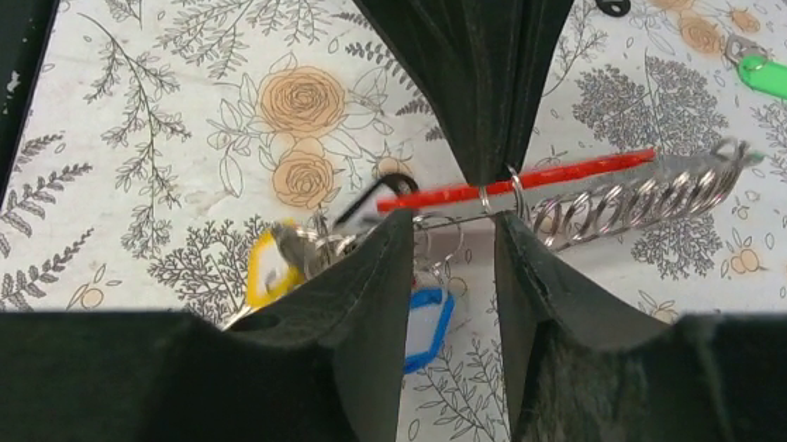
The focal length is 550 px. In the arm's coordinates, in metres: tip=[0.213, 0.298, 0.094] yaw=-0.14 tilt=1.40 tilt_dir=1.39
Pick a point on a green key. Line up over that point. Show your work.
Green key: at (783, 82)
Going straight down, the gripper lands at: (418, 298)
Gap right in the picture ≈ 0.211 m
Gap up in the picture ≈ 0.138 m
Picture right, in the arm's axes = (cos(yaw), sin(yaw)) = (cos(-0.14), sin(-0.14)) = (0.990, -0.140)
Picture up, in the arm's axes = (-sin(yaw), cos(yaw)) = (0.140, 0.990)
Move = gap right * picture right + gap up * picture up = 0.211 * (0.990, -0.140) + 0.138 * (0.140, 0.990) = (0.228, 0.107) m
New position = tip + move = (0.213, 0.298) + (0.228, 0.107) = (0.441, 0.405) m
Distance to move = sqrt(0.228^2 + 0.107^2) = 0.252 m
Lined up already (within 0.02 m)? 0.252 >= 0.02, so no
